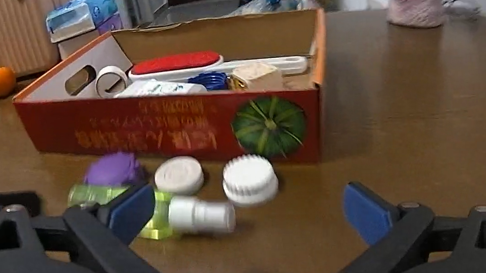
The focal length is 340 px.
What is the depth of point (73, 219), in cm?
7.8
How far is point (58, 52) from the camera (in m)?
0.585
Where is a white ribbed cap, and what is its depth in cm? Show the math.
Position in the image: (250, 181)
Endpoints: (223, 180), (277, 180)
Span in pixels = 277 - 223 = 54 px
Physical span ≈ 3.9 cm
Depth = focal length × physical span / span in pixels = 340 × 3.9 / 54 = 24.6 cm
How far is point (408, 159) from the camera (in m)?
0.255
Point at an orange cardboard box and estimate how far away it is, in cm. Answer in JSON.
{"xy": [63, 115], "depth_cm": 29.3}
